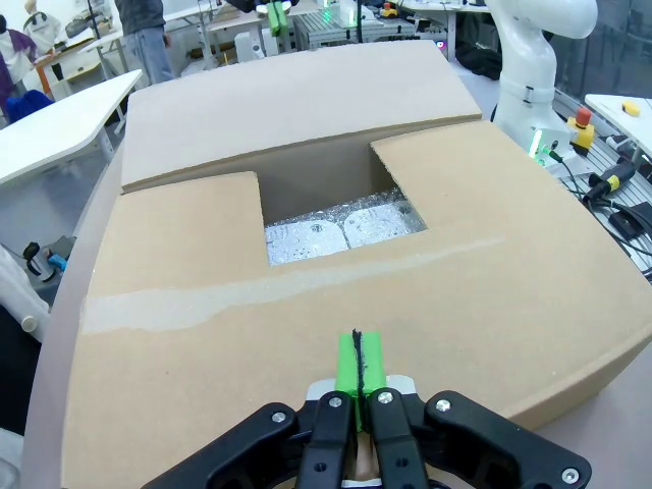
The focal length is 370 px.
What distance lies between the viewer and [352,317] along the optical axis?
0.180 meters

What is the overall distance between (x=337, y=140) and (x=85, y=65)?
12.875 ft

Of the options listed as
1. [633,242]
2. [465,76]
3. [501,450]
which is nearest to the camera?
[501,450]

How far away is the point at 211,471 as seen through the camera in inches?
3.13

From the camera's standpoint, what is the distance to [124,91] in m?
0.945

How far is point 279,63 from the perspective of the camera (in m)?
0.338

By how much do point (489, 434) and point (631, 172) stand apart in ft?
2.763

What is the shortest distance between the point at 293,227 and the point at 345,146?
3.56 inches

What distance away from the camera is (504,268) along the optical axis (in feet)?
0.631

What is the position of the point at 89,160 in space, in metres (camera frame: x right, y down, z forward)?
(-1.977, -0.746, 2.606)

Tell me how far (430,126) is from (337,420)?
0.942 feet

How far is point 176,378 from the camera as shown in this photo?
161 millimetres

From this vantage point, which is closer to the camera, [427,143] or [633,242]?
[427,143]

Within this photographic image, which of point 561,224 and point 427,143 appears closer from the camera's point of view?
point 561,224

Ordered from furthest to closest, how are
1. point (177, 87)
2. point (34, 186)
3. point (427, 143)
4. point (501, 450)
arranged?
point (34, 186) > point (177, 87) > point (427, 143) > point (501, 450)

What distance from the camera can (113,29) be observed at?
296.9 centimetres

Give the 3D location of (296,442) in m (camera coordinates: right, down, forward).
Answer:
(-0.008, 0.055, 0.096)

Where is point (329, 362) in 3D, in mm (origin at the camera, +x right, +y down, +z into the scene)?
(2, 52, 164)

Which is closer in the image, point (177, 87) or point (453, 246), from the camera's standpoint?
point (453, 246)

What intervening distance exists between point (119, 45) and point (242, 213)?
125.86 inches

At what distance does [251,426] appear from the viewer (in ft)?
0.315

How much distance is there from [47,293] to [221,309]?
1.270 meters

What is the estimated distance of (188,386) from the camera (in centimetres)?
15.7
